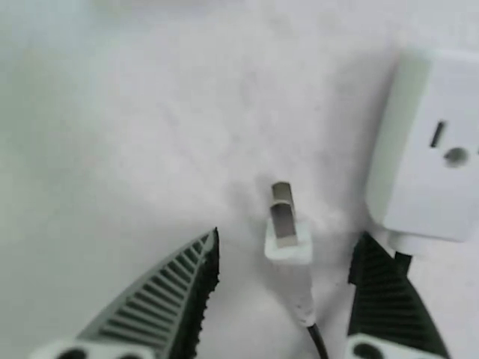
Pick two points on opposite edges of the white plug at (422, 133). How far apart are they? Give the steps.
Physical size ~ 5.0 cm
Opposite edges: (422, 51), (422, 237)
Size in the image = 237 - 51 = 186 px
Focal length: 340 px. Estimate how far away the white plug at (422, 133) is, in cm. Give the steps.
Distance from the camera = focal length * physical size / size in the image = 340 * 5.0 / 186 = 9.1 cm
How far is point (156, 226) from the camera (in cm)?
12.2
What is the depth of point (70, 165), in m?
0.115
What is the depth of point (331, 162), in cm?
10.6
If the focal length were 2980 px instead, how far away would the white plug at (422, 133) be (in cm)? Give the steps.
Distance from the camera = focal length * physical size / size in the image = 2980 * 5.0 / 186 = 80.1 cm
